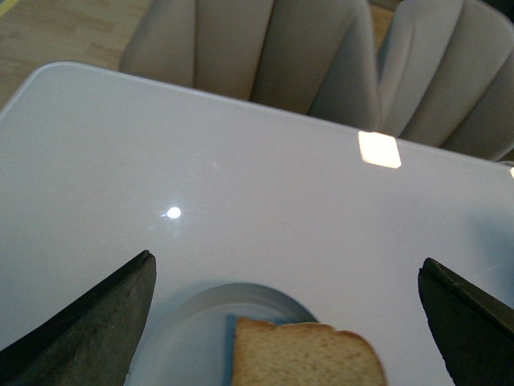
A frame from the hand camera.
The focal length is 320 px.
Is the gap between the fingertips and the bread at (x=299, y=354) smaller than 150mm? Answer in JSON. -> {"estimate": false}
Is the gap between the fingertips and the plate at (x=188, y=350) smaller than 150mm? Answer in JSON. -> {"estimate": false}
